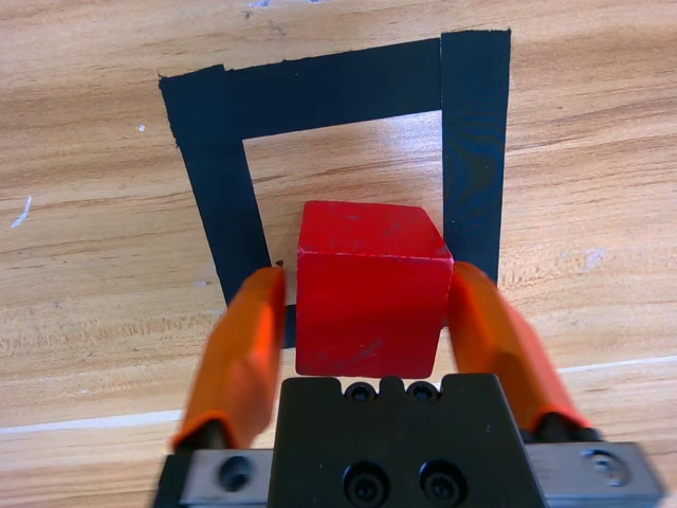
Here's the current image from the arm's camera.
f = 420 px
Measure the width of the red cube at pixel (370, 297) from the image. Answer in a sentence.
Measured across, the red cube at pixel (370, 297) comes to 0.039 m.
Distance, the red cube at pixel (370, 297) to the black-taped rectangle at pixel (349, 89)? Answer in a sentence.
Measured point to point, the red cube at pixel (370, 297) and the black-taped rectangle at pixel (349, 89) are 0.062 m apart.
